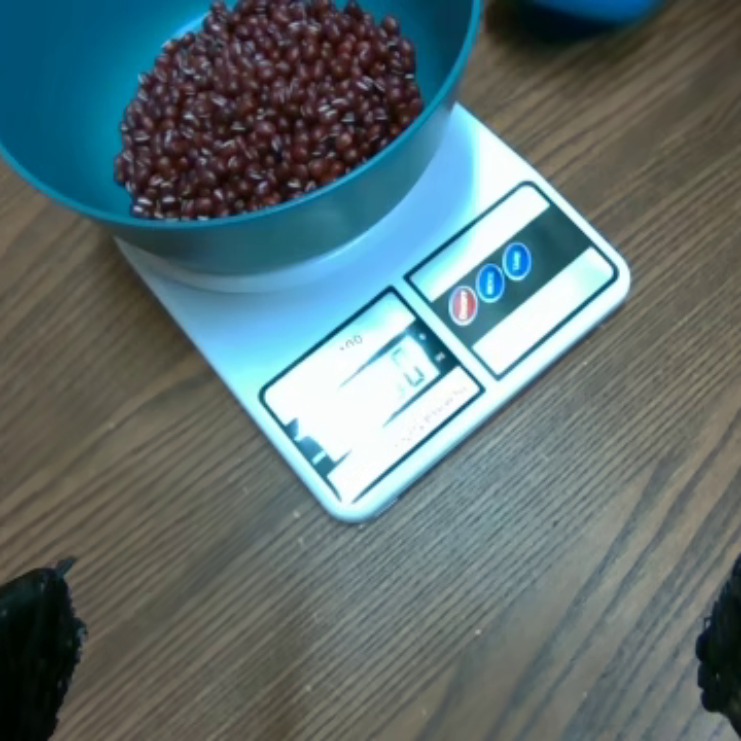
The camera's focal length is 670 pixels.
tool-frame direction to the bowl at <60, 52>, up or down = up
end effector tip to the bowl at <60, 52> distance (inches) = 9.9
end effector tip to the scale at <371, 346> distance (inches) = 6.6
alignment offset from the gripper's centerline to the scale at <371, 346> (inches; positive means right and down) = -0.5, 1.3
